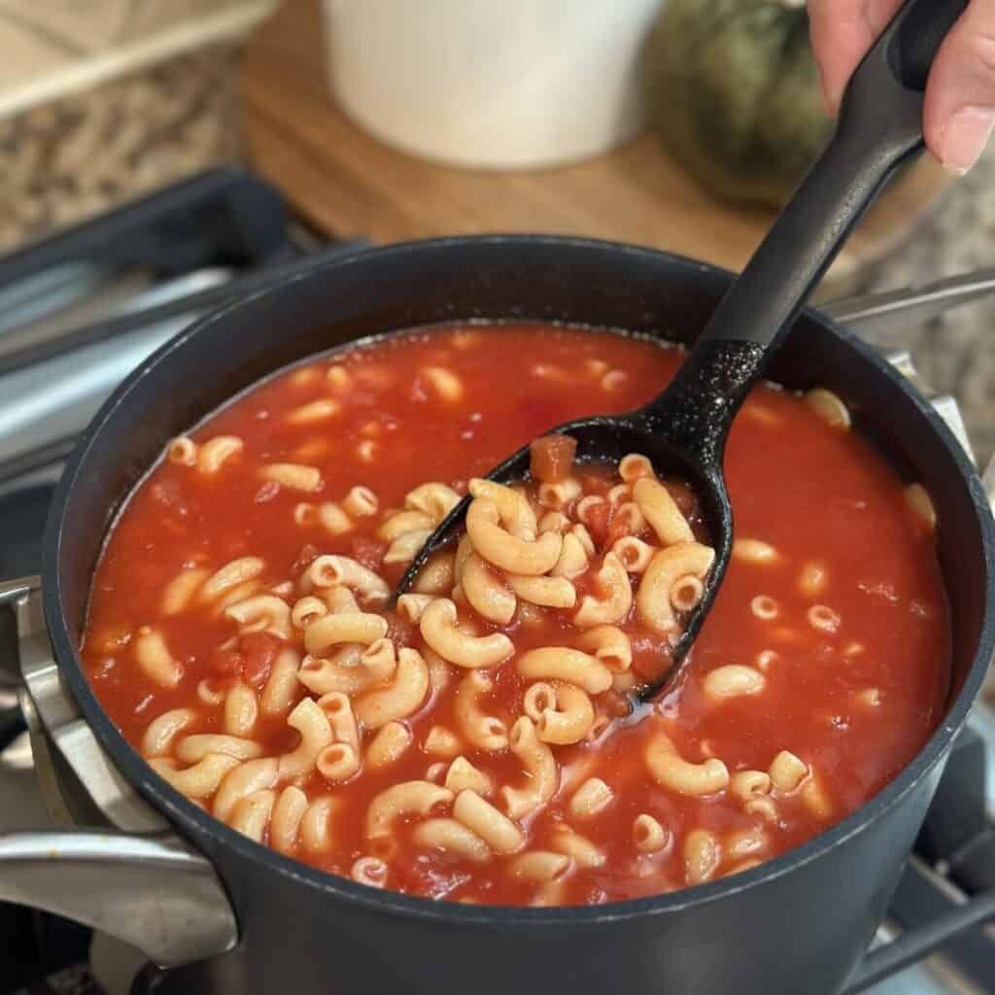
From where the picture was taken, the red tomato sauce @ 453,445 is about 24.1 inches away.
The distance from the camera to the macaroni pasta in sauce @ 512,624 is 21.7 inches.
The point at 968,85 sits 21.5 inches from the camera.
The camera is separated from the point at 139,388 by 22.4 inches.
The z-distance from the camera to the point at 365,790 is 20.6 inches.
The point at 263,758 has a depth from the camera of 20.8 inches.
